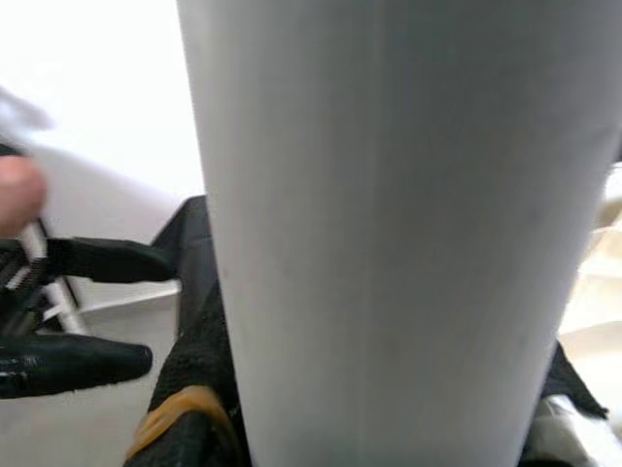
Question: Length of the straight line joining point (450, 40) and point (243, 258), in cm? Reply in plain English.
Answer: From point (450, 40) to point (243, 258) it is 4 cm.

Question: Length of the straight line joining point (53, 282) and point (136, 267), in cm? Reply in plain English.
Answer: From point (53, 282) to point (136, 267) it is 5 cm.

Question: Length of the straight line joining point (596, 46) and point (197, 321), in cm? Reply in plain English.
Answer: From point (596, 46) to point (197, 321) it is 7 cm.

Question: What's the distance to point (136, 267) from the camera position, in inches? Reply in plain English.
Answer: Point (136, 267) is at a depth of 9 in.

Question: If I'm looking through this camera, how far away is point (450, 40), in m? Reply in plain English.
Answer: Relative to the camera, point (450, 40) sits at a depth of 0.04 m.

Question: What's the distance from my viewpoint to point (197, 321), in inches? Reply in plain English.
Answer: The camera sees point (197, 321) at a depth of 3 in.

